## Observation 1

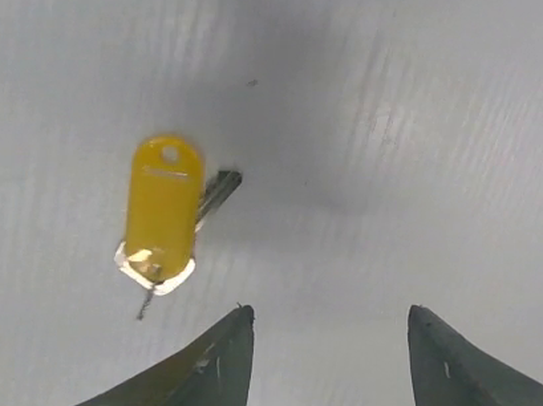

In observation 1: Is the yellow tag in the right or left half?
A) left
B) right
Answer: A)
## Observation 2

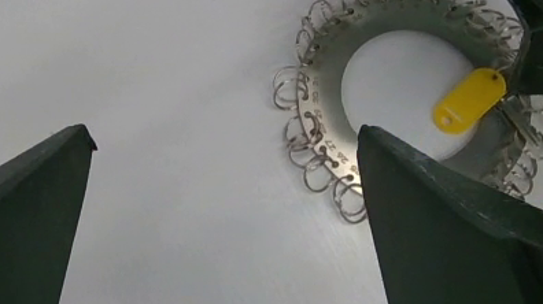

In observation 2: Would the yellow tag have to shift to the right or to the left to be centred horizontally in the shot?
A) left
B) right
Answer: A)
